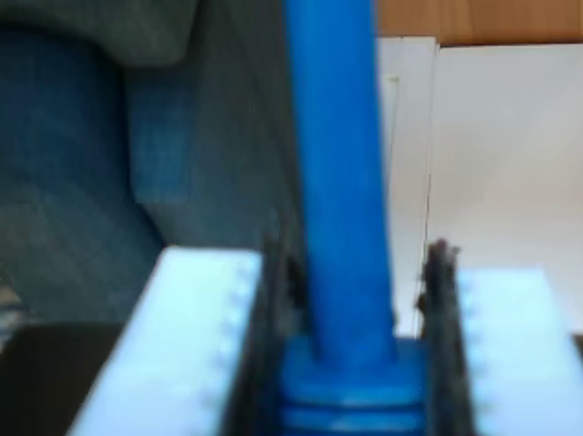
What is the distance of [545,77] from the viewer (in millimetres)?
2010

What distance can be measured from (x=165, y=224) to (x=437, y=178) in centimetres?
79.8

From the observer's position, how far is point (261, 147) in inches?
60.85

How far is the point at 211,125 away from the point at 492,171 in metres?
0.750

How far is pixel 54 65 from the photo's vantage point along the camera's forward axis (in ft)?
4.042

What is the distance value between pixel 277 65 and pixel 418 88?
523 mm

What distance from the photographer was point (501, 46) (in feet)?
6.793

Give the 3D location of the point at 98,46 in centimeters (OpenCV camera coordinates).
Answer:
(-21.5, -19.1, 129.0)

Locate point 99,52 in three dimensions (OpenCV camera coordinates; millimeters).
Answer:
(-213, -185, 1292)

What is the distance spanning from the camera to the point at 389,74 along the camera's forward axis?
2.099 meters

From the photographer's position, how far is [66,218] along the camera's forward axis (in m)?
1.153

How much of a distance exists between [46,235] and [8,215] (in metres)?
0.043

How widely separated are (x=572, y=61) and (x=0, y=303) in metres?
1.070

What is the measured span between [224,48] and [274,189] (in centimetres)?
27.8

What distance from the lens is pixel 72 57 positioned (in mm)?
1251

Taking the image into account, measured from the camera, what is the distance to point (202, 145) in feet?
4.291

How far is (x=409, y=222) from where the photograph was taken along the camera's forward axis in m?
1.940

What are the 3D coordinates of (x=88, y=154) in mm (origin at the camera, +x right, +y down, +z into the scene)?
(-209, -65, 1189)
